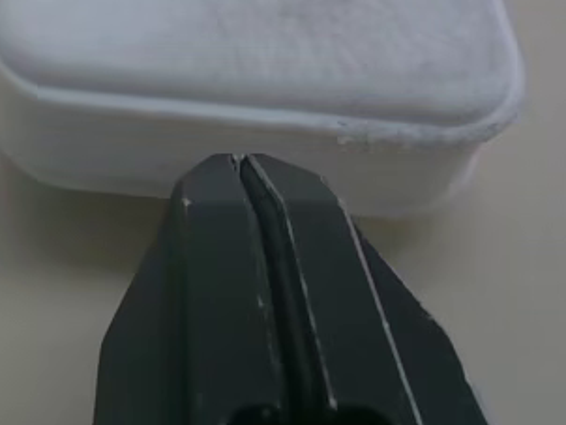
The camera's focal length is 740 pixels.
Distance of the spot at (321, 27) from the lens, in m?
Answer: 0.11 m
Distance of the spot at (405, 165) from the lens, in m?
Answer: 0.11 m
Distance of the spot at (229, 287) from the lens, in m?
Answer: 0.06 m
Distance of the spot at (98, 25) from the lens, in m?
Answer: 0.10 m
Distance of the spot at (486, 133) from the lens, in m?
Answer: 0.11 m
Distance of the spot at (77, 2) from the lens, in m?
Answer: 0.10 m
